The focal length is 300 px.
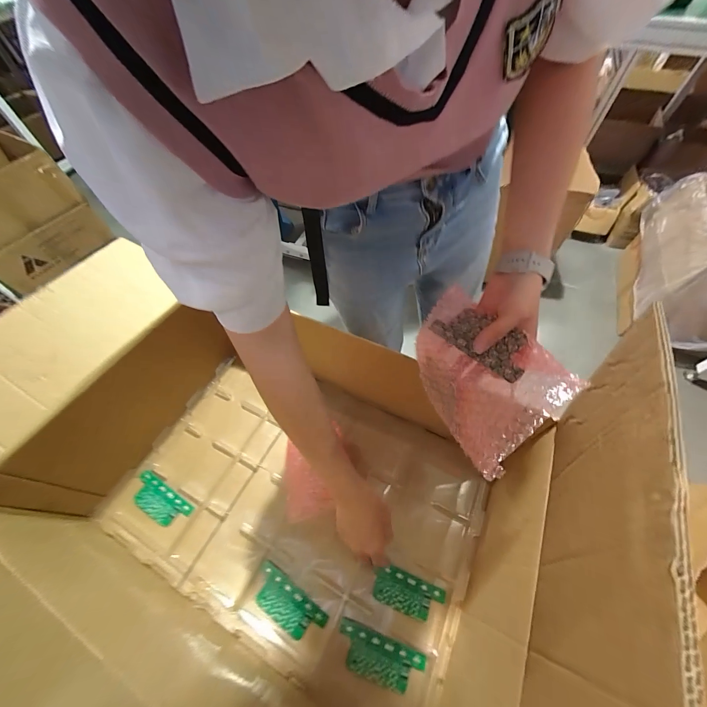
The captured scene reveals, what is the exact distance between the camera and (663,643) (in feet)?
0.478

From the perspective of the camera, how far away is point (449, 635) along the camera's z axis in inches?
18.58

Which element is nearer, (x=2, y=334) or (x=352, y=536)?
(x=352, y=536)

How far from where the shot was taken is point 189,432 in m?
0.668

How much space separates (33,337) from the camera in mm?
507

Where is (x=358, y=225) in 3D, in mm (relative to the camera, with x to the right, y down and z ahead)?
(6, -171, 398)

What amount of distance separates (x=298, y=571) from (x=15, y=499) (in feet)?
1.468

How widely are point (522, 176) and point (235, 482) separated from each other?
0.691 metres

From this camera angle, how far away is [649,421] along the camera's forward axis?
21.3 cm

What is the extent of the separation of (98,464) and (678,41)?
2.627 metres

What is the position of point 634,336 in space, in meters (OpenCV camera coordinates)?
(0.252, -0.015, 0.268)

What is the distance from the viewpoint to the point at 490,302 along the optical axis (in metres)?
0.354

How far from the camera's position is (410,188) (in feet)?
1.201

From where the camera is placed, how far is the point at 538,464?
1.428ft

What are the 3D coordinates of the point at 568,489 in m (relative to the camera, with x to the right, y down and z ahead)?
(0.233, 0.148, 0.324)

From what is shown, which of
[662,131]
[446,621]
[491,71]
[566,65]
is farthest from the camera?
[662,131]

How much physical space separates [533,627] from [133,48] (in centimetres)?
53.8

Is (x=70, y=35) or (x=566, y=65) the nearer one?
(x=70, y=35)

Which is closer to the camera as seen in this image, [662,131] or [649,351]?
[649,351]

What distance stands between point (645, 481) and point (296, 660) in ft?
1.749

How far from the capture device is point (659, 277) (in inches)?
45.32

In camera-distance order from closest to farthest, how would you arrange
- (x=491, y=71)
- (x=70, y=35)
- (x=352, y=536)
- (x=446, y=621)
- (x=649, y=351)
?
(x=70, y=35), (x=491, y=71), (x=649, y=351), (x=352, y=536), (x=446, y=621)

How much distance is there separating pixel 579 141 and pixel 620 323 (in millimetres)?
1346
